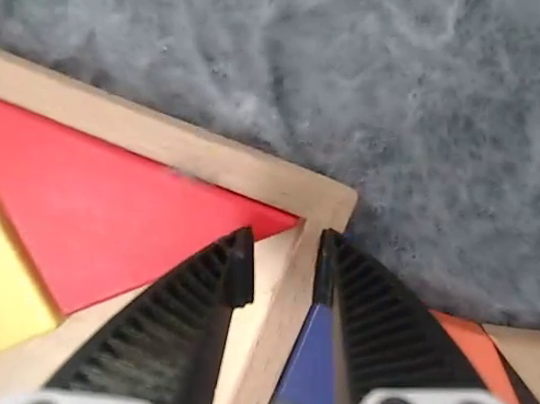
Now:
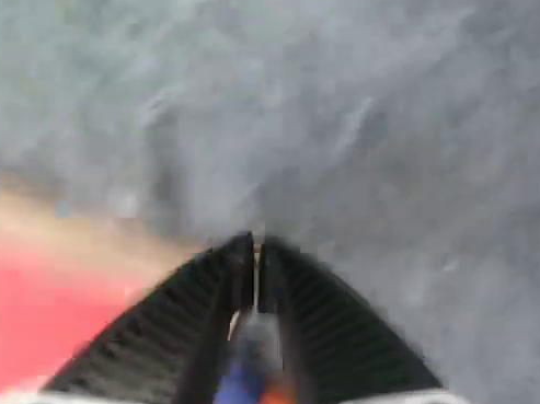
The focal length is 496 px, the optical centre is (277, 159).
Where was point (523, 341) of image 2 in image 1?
out of view
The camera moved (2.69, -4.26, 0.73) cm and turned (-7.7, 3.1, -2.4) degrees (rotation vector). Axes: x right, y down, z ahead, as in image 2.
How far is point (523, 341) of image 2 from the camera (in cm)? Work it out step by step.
In image 1: out of view, so can't triangulate
Depth by eye ≈ 13.2 cm
